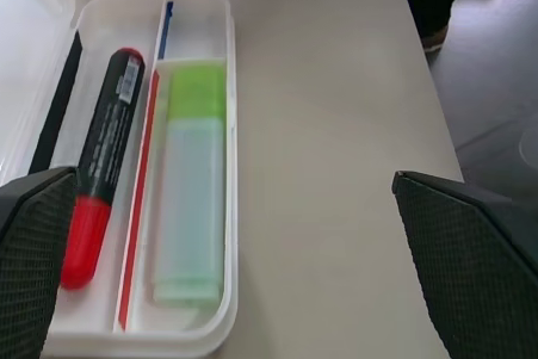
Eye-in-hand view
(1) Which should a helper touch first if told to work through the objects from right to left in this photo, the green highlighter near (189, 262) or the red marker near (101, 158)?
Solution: the green highlighter
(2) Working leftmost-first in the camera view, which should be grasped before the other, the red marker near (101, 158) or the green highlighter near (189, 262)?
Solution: the red marker
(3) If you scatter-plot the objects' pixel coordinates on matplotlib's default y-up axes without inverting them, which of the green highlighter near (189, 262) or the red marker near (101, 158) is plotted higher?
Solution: the green highlighter
